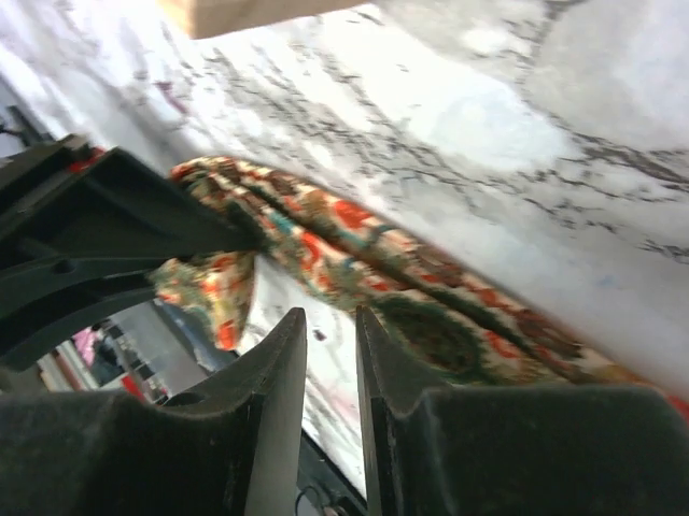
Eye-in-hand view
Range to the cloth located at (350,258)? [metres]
0.16 metres
